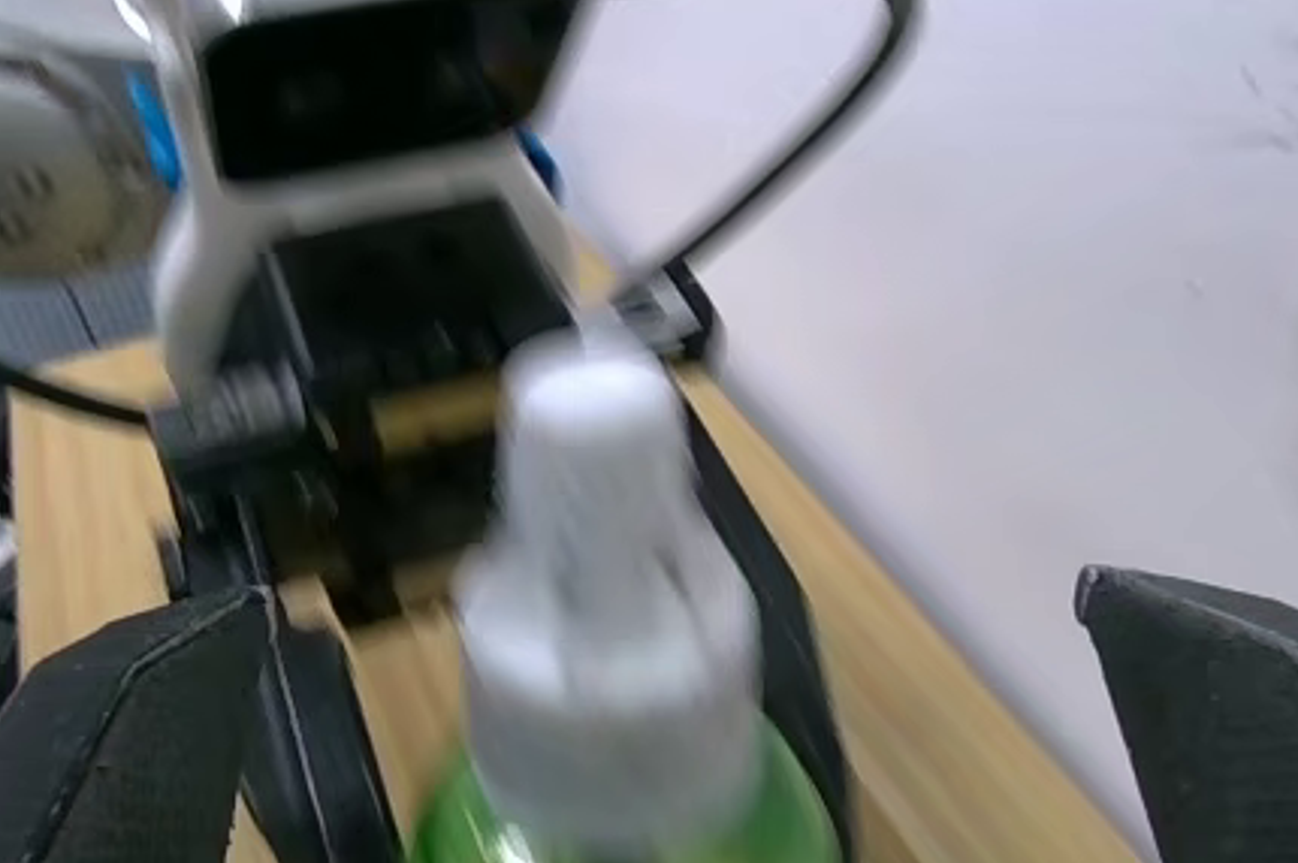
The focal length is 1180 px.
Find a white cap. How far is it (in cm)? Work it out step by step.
Position in the image: (611, 629)
Endpoints: (461, 609), (743, 585)
Size in pixels = √((743 − 461)² + (609 − 585)²) = 283 px
Actual size ≈ 2.5 cm
Depth = focal length × actual size ÷ size in pixels = 1180 × 2.5 ÷ 283 = 10.4 cm
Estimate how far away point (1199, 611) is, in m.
0.09
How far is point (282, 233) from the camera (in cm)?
15.8
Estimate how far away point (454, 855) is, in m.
0.11
